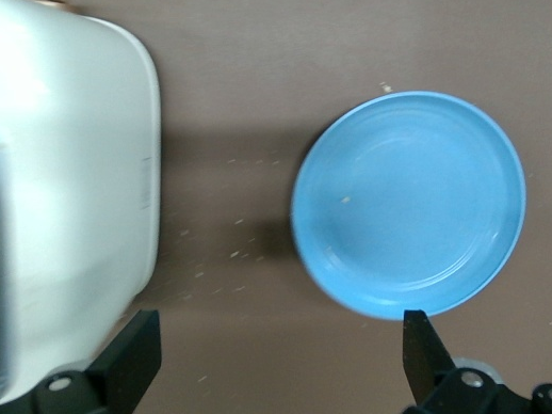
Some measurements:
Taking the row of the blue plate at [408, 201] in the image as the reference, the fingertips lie below it.
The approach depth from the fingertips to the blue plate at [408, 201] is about 20.2 cm.
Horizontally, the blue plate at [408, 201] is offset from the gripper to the right.
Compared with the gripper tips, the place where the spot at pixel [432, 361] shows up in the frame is lower.
